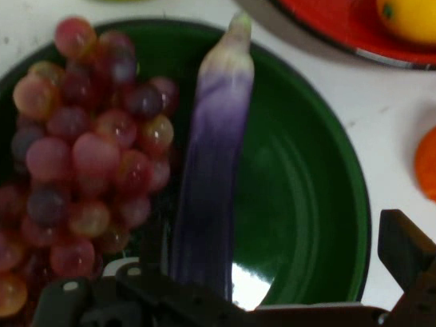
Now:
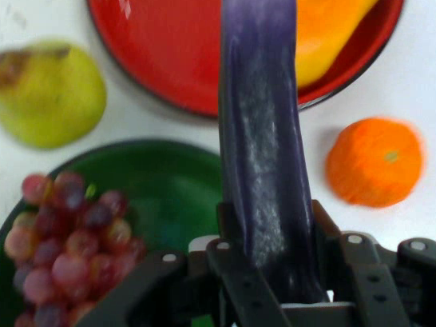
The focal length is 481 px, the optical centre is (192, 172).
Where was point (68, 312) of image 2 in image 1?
[72, 204]
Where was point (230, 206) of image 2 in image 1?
moved
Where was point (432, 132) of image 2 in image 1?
out of view
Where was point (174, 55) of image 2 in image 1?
out of view
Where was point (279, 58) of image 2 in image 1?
out of view
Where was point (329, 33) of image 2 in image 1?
out of view
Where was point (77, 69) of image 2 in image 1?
out of view
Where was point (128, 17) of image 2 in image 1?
out of view
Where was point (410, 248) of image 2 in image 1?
out of view
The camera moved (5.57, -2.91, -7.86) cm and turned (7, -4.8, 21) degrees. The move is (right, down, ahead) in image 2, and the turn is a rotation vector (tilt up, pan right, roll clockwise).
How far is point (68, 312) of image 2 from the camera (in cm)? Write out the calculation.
In image 1: (72, 204)
Lens distortion: small
With the camera's turn undone = (72, 204) rotated by (-7, 4.8, -21) degrees = (141, 296)
Parallax in x = 141 − 68 = 73 px
Pixels from centre = 141 − 192 = -51 px
Depth = (focal length × move right − pixels from centre × move ahead) / parallax = (481 × 5.57 − (-51) × (-7.86)) / 73 = (2679.17 − 400.86) / 73 = 2278.31 / 73 = 31.2 cm
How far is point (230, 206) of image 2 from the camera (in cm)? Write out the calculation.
In image 1: it moved, so can't triangulate
Depth by eye ≈ 18.5 cm
